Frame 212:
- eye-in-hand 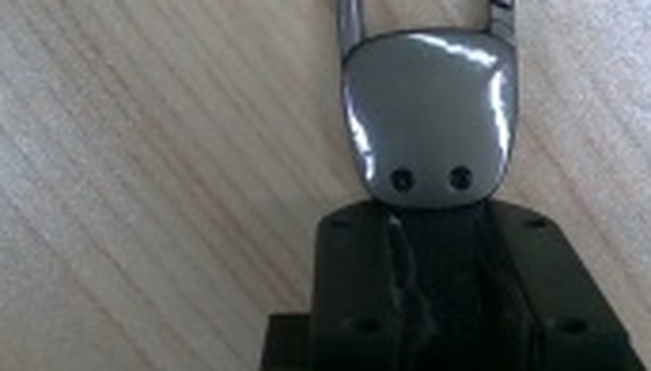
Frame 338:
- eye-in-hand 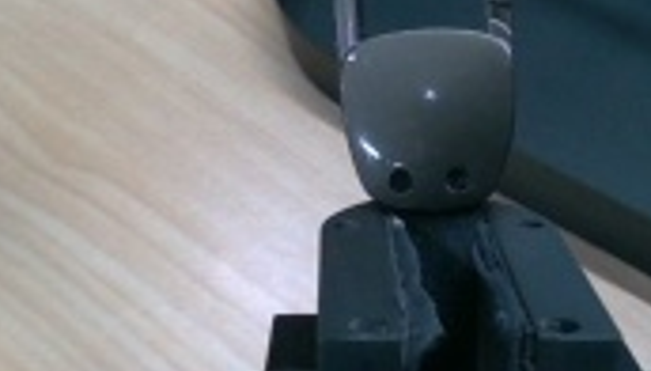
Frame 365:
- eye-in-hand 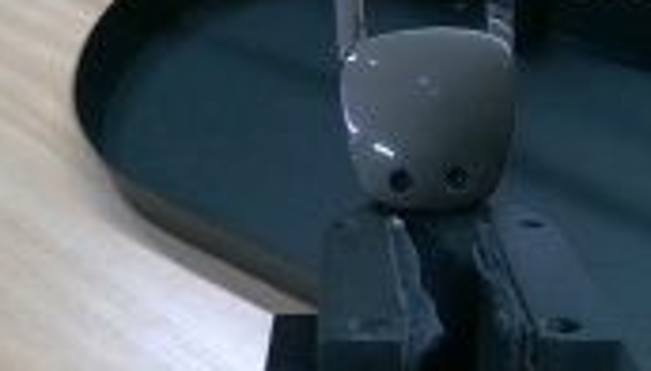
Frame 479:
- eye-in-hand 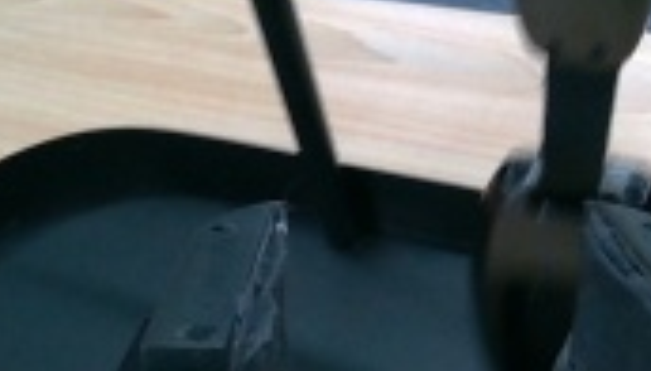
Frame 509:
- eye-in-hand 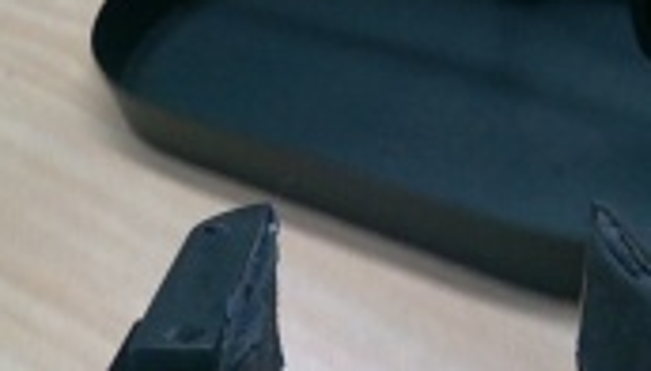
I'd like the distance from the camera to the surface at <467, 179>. 27.9 cm
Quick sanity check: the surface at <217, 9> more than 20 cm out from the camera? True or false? true
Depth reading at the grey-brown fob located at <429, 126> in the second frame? 7.9 cm
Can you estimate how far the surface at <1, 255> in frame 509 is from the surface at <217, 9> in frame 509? 15.5 cm
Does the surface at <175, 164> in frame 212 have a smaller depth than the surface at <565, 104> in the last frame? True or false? true
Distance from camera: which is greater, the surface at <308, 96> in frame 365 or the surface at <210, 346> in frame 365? the surface at <308, 96> in frame 365
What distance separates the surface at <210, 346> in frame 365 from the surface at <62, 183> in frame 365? 10.2 cm
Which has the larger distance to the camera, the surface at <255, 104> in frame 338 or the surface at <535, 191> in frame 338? the surface at <255, 104> in frame 338
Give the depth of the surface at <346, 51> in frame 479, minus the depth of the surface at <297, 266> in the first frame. 28.5 cm
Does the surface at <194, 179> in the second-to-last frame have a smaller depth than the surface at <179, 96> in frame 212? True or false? false
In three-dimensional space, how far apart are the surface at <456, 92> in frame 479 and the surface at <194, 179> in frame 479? 11.8 cm
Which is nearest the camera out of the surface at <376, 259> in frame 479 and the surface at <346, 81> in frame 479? the surface at <376, 259> in frame 479
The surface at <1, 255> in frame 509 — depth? 30.4 cm
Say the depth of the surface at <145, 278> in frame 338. 27.8 cm
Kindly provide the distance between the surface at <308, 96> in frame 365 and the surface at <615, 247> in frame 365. 13.5 cm
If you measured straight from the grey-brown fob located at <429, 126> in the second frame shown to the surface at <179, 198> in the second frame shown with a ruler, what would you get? 22.5 cm
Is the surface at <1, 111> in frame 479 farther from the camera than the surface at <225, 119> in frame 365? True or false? true
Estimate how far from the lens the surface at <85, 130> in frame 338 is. 32.3 cm
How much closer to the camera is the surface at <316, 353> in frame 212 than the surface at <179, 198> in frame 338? 22.5 cm
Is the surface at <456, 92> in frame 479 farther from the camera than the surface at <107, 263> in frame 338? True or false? true
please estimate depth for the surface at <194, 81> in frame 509 35.5 cm
